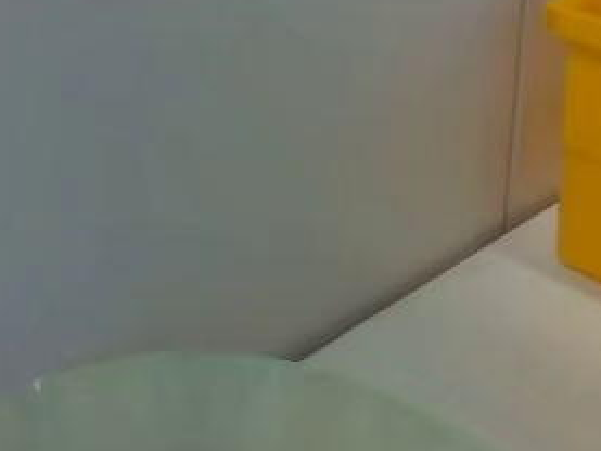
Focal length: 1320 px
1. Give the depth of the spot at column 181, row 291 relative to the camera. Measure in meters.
Depth: 0.457 m.
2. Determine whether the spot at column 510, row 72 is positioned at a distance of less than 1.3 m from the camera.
Yes
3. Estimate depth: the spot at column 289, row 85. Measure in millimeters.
About 456 mm from the camera.
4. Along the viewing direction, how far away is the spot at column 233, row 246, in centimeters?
Maybe 46.8 cm.
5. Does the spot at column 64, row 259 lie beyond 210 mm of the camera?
Yes
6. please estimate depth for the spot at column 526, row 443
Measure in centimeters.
Maybe 47.8 cm.
